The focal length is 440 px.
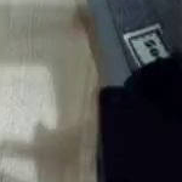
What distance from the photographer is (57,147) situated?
0.823ft

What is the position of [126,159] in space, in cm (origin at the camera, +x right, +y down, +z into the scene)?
(1.1, 2.1, 13.9)

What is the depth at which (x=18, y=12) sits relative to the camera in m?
0.25

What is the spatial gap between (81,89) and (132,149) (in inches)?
4.47

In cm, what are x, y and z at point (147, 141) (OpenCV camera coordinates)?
(1.8, 1.6, 14.5)

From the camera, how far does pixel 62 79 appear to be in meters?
0.25

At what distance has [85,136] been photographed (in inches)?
9.96

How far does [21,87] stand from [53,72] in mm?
20

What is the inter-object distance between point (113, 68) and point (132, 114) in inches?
2.33

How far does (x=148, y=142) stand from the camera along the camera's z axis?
0.14 m

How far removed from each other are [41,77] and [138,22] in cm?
7.6

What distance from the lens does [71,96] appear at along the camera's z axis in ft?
0.83

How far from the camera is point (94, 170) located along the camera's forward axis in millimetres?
253

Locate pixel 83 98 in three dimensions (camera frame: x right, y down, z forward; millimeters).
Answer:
(-4, 4, 253)

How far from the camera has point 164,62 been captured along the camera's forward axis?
0.591 feet

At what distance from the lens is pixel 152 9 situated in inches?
7.56
